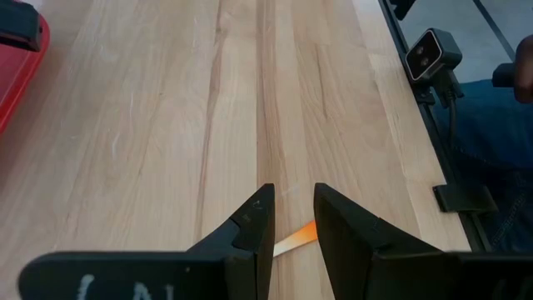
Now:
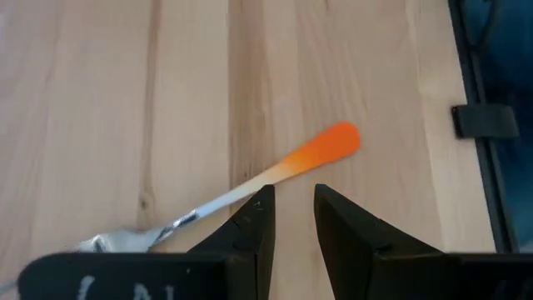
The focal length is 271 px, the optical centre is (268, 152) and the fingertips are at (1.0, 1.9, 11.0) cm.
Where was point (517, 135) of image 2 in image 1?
[496, 209]
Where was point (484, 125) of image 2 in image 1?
[463, 201]
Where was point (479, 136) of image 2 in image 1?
[460, 210]
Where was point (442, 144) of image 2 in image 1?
[429, 219]
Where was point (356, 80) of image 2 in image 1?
[352, 169]
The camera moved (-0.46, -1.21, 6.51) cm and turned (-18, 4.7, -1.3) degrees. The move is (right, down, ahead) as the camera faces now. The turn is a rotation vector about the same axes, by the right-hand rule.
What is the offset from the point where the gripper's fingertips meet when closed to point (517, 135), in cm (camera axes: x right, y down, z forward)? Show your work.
In image 1: (496, 209)
Lens distortion: small
With the camera's turn undone = (496, 209) rotated by (18, -4.7, 1.3) degrees = (457, 127)
Shift in x = 457 - 517 = -60 px
Pixels from centre = 457 - 268 = 189 px
Depth = (focal length * move right - pixels from centre * move ahead) / shift = (271 * (-0.46) - 189 * 6.51) / (-60) = (-124.66 - 1230.39) / (-60) = -1355.05 / (-60) = 22.6 cm
Right of the camera ~ 21.0 cm
Down from the camera ~ -1.5 cm
Offset = (right, down, depth) - fingertips = (21.0, -1.5, 22.6) - (1.0, 1.9, 11.0) = (20.0, -3.4, 11.6) cm
Between the fingers? no
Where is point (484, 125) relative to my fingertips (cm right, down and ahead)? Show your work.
In image 1: (463, 201)
Lens distortion: small
With the camera's turn undone = (463, 201) rotated by (18, -4.7, 1.3) degrees = (429, 119)
Shift in x = 429 - 484 = -55 px
Pixels from centre = 429 - 268 = 161 px
Depth = (focal length * move right - pixels from centre * move ahead) / shift = (271 * (-0.46) - 161 * 6.51) / (-55) = (-124.66 - 1048.11) / (-55) = -1172.77 / (-55) = 21.3 cm
Right of the camera ~ 17.1 cm
Down from the camera ~ -2.2 cm
Offset = (right, down, depth) - fingertips = (17.1, -2.2, 21.3) - (1.0, 1.9, 11.0) = (16.1, -4.1, 10.3) cm
Between the fingers? no
